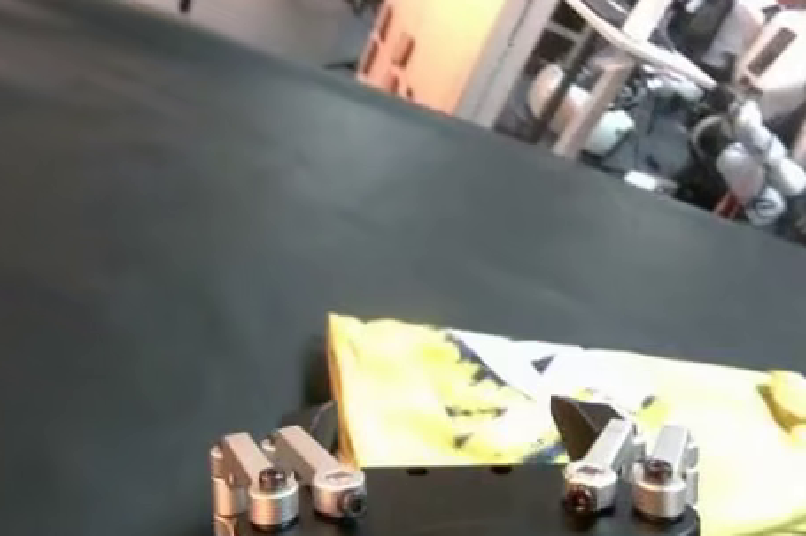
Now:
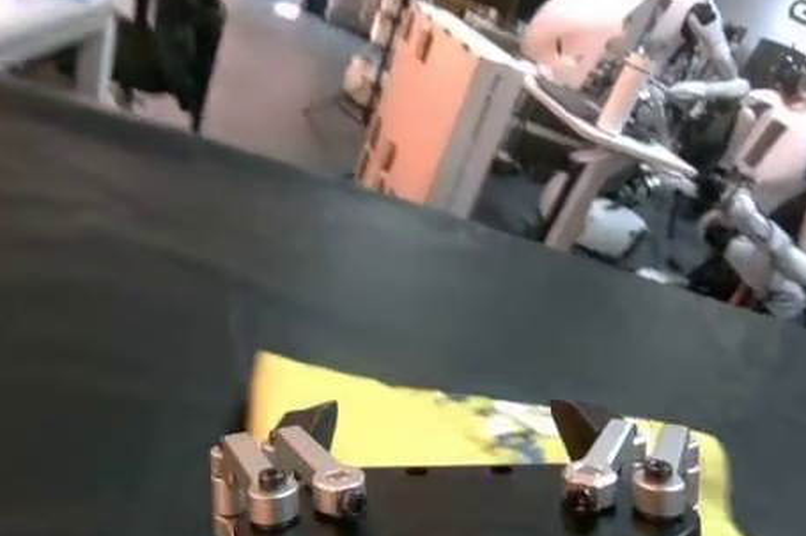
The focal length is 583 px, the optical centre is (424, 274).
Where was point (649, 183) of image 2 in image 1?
[649, 84]
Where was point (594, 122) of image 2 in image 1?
[620, 27]
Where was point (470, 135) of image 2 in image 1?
[506, 39]
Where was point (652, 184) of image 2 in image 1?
[653, 86]
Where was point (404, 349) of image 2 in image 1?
[563, 301]
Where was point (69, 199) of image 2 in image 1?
[236, 148]
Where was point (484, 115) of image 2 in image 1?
[523, 19]
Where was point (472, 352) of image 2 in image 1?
[612, 302]
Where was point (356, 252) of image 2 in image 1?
[489, 197]
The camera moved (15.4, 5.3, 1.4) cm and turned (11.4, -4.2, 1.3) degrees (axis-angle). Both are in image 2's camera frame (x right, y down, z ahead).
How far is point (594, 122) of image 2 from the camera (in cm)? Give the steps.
Same point in image 1: (620, 27)
Lens distortion: small
Corrected for the turn = (620, 27) rotated by (-11.4, 4.2, -1.3) degrees = (651, 146)
Parallax in x = 651 - 594 = 57 px
Pixels from centre = 651 - 424 = 227 px
Depth = (focal length * move right - pixels from centre * move ahead) / parallax = (583 * 15.4 - 227 * 1.4) / 57 = (8978.2 - 317.8) / 57 = 8660.4 / 57 = 151.9 cm
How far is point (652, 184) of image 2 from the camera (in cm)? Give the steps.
Same point in image 1: (653, 86)
Lens distortion: small
Corrected for the turn = (653, 86) rotated by (-11.4, 4.2, -1.3) degrees = (690, 199)
Parallax in x = 690 - 652 = 38 px
Pixels from centre = 690 - 424 = 266 px
Depth = (focal length * move right - pixels from centre * move ahead) / parallax = (583 * 15.4 - 266 * 1.4) / 38 = (8978.2 - 372.4) / 38 = 8605.8 / 38 = 226.5 cm
